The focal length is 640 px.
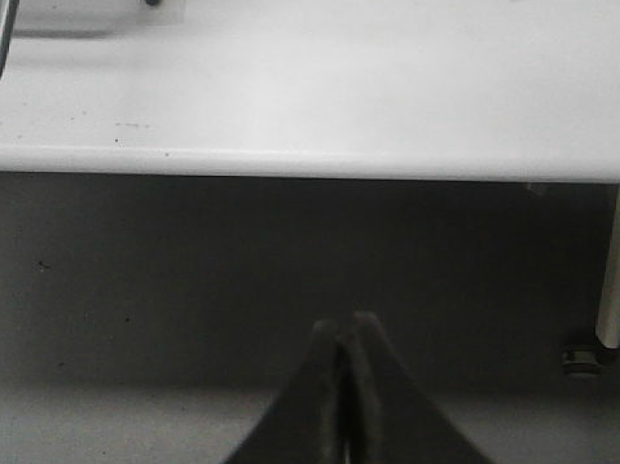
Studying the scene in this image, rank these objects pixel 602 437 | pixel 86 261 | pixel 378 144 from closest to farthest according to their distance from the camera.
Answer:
pixel 378 144, pixel 602 437, pixel 86 261

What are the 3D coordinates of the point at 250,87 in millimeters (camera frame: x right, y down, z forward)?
(-37, -91, 397)

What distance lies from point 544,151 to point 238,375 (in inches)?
32.60

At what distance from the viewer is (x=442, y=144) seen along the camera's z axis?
378 mm

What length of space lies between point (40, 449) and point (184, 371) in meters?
0.250

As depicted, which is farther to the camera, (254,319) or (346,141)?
(254,319)

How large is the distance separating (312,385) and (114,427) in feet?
3.575

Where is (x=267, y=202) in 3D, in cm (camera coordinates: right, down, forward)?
(-8.0, -5.6, 119.9)

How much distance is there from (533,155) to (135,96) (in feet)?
0.807

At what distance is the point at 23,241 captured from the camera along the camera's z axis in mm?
1203

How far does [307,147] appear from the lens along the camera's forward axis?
381mm

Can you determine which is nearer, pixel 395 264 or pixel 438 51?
pixel 438 51

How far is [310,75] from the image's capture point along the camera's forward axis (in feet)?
1.305

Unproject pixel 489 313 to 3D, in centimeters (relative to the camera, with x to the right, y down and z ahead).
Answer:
(31.5, 14.2, 111.5)

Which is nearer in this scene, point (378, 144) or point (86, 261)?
point (378, 144)

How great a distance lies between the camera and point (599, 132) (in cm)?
37.5

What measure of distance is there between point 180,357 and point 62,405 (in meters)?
0.202

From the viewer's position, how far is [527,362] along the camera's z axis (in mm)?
1085

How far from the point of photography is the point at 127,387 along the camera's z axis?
1.108 m

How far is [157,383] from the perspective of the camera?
1.107 m

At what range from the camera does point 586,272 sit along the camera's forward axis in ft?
3.711

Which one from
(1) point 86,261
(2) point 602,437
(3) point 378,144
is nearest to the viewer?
(3) point 378,144

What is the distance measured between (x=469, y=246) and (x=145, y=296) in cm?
58.8
